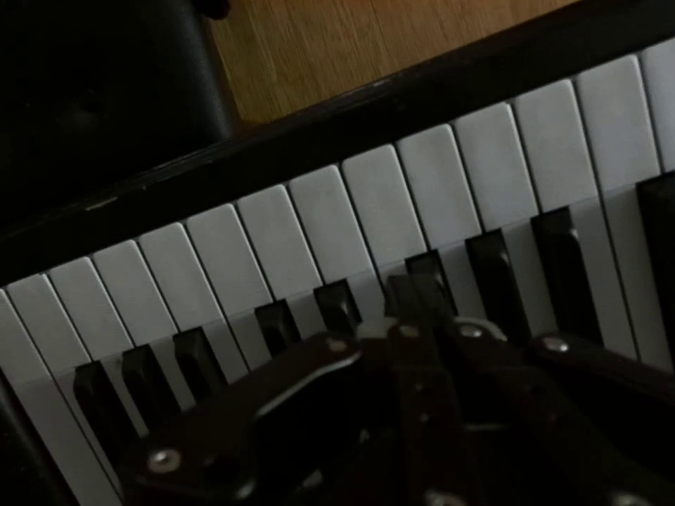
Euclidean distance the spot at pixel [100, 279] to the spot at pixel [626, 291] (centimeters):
23
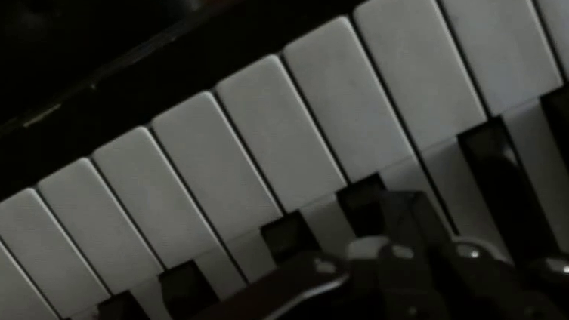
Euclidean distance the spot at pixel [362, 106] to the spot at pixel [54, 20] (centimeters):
37
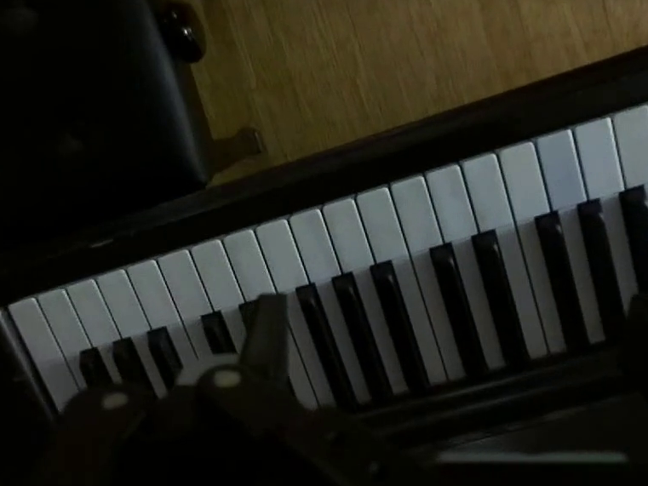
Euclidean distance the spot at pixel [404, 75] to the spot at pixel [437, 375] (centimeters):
78
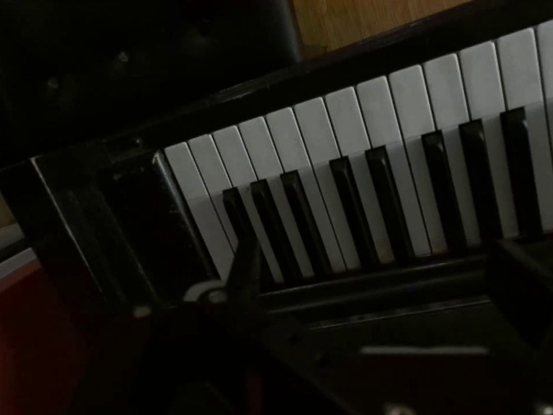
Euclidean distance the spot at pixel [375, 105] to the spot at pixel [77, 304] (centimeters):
30
